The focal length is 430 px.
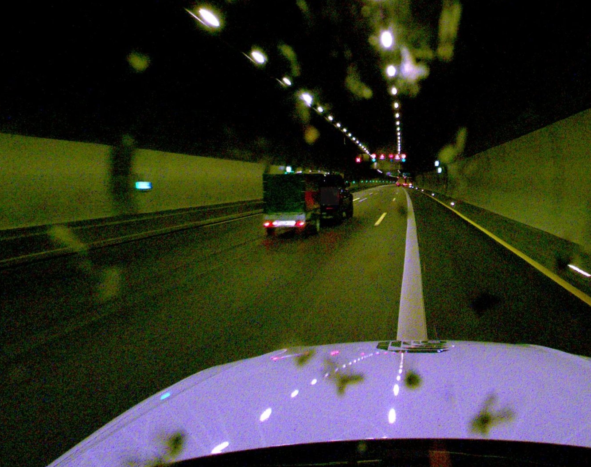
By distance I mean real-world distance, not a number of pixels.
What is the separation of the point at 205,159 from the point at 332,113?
14961mm

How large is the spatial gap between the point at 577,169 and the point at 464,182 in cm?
2084

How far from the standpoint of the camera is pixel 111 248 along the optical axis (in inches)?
450

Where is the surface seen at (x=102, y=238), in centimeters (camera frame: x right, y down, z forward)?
(-437, 2, 1193)

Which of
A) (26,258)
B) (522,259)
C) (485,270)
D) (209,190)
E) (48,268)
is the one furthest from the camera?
(209,190)

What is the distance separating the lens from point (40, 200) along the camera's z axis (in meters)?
17.4

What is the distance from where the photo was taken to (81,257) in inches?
405

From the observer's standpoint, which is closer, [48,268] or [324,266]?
[324,266]

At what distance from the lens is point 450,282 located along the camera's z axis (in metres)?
6.27

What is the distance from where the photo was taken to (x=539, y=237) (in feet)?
32.7

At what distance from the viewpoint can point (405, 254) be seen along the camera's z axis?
8.74m

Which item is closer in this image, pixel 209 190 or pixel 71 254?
pixel 71 254

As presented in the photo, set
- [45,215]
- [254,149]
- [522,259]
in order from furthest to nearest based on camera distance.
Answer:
[254,149]
[45,215]
[522,259]

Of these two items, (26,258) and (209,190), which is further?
(209,190)

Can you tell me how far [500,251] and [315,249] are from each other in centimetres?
412

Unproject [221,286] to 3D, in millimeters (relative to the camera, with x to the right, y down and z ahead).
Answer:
(-960, 735, 6904)

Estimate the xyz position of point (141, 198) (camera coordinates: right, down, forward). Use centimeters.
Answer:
(-679, -175, 2266)

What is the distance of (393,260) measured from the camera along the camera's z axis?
8283 mm

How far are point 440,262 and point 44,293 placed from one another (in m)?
6.06

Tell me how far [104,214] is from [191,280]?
46.3 ft

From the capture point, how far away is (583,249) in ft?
26.4

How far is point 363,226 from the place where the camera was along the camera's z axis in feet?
47.7

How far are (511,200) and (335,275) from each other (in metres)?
11.3
